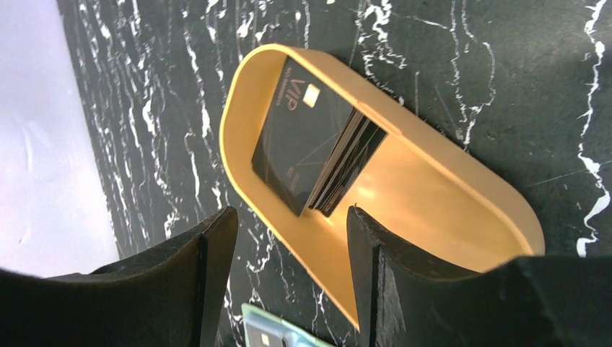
Check if the spot at pixel x=583, y=176 is closer to camera than the spot at pixel x=449, y=233. Yes or no?
Answer:
Yes
Using depth, how far is the tan oval tray near x=462, y=210 from the spot at pixel x=154, y=257?
Answer:
It comes to 0.141 m.
The tan oval tray near x=462, y=210 is how far from the camera?
Answer:
It's 0.158 m away.
The spot at pixel x=327, y=20 — depth?
Answer:
Roughly 0.190 m from the viewpoint.
